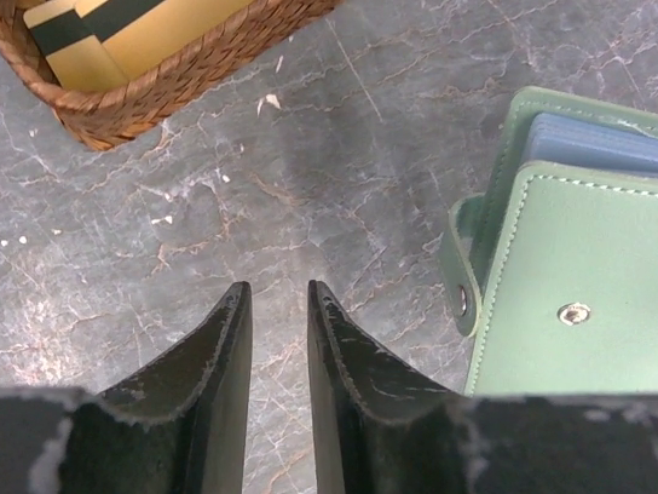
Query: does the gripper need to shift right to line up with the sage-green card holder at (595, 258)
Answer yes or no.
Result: Yes
